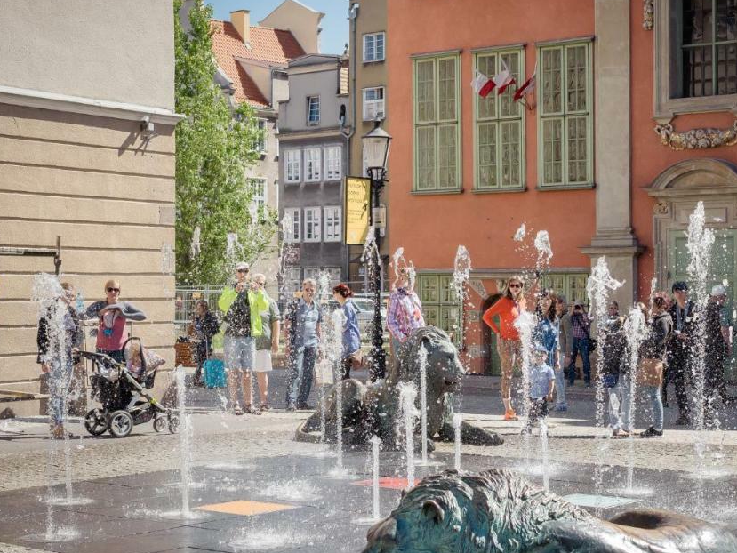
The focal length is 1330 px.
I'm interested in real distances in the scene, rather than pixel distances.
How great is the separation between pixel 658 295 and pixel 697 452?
9.19 ft

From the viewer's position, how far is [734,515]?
9476mm

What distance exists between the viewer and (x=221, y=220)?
50709 millimetres

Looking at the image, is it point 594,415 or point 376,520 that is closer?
point 376,520

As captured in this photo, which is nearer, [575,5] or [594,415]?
[594,415]

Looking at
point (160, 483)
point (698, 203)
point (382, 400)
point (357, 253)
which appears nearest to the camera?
point (160, 483)

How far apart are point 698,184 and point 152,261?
36.0ft

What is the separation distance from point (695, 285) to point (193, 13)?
30277 mm

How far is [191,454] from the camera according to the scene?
13734 millimetres

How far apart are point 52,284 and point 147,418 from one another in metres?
2.16

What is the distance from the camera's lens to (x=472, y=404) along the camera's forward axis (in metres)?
20.6

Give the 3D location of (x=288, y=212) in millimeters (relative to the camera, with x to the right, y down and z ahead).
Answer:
(-4044, -3257, 67267)

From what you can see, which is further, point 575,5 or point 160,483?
point 575,5

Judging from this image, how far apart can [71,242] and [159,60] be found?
3068mm

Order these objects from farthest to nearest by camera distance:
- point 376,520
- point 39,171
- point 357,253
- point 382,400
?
point 357,253 → point 39,171 → point 382,400 → point 376,520

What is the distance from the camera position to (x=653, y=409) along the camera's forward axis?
1541cm

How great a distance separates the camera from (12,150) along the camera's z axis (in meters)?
16.7

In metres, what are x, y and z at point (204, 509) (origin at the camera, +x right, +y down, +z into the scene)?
(-1.23, 1.74, 9.92)

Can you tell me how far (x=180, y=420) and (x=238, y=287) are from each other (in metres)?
4.19

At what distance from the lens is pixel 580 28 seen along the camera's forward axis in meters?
26.2

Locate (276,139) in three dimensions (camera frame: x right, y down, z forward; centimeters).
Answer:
(-477, -709, 6878)

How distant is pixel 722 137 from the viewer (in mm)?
24198

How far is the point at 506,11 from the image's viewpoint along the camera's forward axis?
27.2 meters
